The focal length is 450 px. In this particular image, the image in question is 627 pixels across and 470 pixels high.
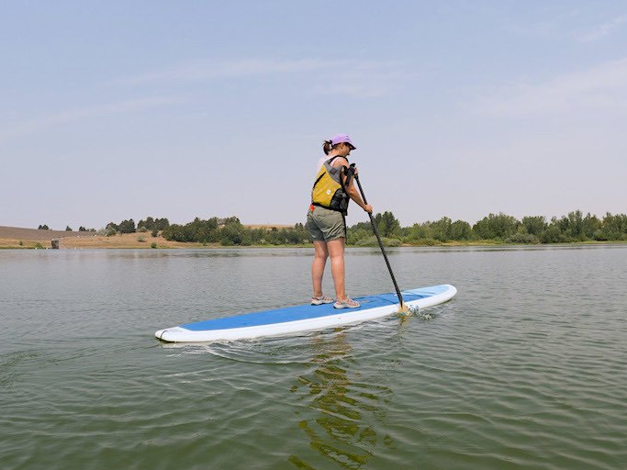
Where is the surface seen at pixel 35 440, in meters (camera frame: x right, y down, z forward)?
(-2.45, 1.81, 3.91)

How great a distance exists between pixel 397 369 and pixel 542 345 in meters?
3.01

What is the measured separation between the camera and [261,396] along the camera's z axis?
500cm

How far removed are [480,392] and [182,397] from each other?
3.38m

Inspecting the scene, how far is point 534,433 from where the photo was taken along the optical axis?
399cm

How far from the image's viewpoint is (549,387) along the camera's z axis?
17.3ft

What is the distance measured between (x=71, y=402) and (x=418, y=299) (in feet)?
27.7

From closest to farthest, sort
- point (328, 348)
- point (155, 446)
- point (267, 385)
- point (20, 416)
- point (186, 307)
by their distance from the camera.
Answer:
point (155, 446), point (20, 416), point (267, 385), point (328, 348), point (186, 307)

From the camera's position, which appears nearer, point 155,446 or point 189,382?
point 155,446

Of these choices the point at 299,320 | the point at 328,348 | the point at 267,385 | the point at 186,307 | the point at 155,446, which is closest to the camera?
the point at 155,446

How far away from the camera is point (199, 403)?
4.79m

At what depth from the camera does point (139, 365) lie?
6340 mm

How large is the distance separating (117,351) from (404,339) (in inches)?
191

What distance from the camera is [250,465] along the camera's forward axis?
135 inches

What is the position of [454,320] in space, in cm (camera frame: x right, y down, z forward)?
(308, 188, 976)

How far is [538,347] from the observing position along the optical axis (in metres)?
7.29

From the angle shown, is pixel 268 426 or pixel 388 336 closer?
pixel 268 426

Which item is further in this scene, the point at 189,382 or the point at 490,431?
the point at 189,382

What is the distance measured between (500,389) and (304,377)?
2343mm

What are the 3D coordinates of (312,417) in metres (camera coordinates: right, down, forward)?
(-0.01, 1.78, 4.36)

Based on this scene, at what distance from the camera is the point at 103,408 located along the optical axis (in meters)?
4.66

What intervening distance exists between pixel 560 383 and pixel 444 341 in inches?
95.3

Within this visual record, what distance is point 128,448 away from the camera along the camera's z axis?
12.2 feet
